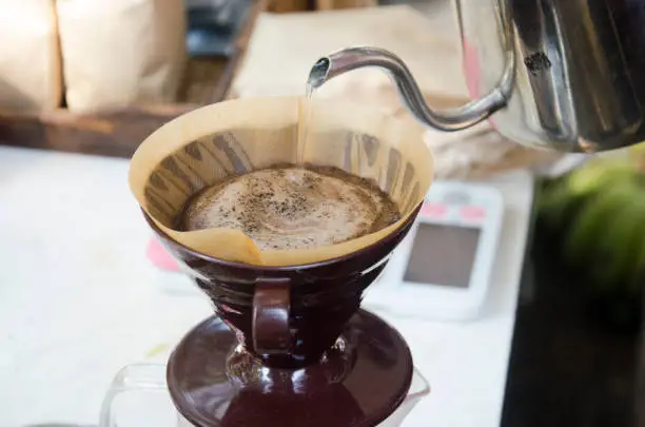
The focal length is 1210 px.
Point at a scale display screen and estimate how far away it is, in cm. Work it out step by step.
Position in the image: (443, 255)
Endpoints: (405, 272), (479, 238)
Span in pixels = √((479 − 405)² + (272 − 238)²) = 81 px
Real span ≈ 4.6 cm
Depth = focal length × real span ÷ span in pixels = 1210 × 4.6 ÷ 81 = 68.7 cm
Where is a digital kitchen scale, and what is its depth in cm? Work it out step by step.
Position in the image: (450, 251)
Endpoints: (395, 314), (513, 175)
Span in pixels = √((513 − 395)² + (314 − 175)²) = 182 px
Real span ≈ 10.3 cm
Depth = focal length × real span ÷ span in pixels = 1210 × 10.3 ÷ 182 = 68.5 cm
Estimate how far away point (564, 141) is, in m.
0.584
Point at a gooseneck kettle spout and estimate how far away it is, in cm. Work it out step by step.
Position in the image: (411, 88)
Endpoints: (318, 60), (502, 107)
Span in pixels = √((502 − 318)² + (107 − 60)²) = 190 px
Real span ≈ 8.9 cm
Depth = focal length × real span ÷ span in pixels = 1210 × 8.9 ÷ 190 = 56.7 cm
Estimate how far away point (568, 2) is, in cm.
53.8
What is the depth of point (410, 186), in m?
0.489
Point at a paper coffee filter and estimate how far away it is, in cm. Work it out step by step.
Position in the image: (269, 146)
Endpoints: (130, 177), (429, 152)
Span in pixels = √((429 − 130)² + (177 − 152)²) = 300 px
Real span ≈ 12.6 cm
Depth = focal length × real span ÷ span in pixels = 1210 × 12.6 ÷ 300 = 50.8 cm
